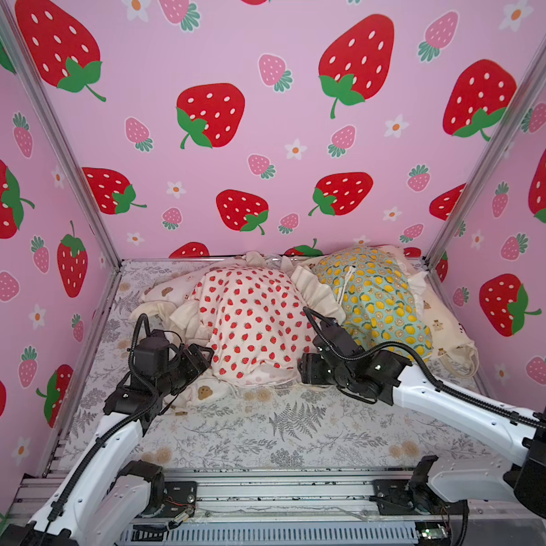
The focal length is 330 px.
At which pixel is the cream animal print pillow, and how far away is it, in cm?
(451, 343), 93.3 cm
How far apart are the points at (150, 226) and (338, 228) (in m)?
0.67
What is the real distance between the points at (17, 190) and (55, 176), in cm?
17.3
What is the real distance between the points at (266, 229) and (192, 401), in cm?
65.0
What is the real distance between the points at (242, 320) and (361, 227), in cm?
61.3
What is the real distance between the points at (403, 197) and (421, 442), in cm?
73.5
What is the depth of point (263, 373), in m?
0.88
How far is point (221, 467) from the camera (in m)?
0.81
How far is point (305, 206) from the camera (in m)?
1.12
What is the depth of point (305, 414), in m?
0.89
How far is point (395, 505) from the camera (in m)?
0.74
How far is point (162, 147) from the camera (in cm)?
95.7
